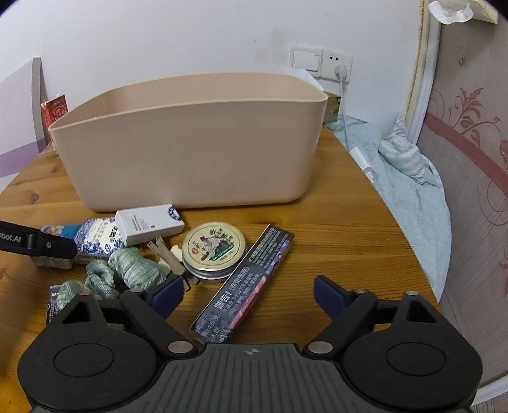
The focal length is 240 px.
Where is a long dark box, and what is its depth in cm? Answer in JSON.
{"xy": [244, 286], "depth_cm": 15.9}
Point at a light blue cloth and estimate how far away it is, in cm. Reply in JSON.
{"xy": [406, 178], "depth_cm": 45.1}
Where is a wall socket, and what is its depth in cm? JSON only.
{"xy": [337, 67], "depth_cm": 50.0}
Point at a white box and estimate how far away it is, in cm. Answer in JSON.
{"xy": [149, 222], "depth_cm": 19.7}
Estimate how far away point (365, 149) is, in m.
0.501
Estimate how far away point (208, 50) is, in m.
0.481
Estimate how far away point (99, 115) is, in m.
0.271
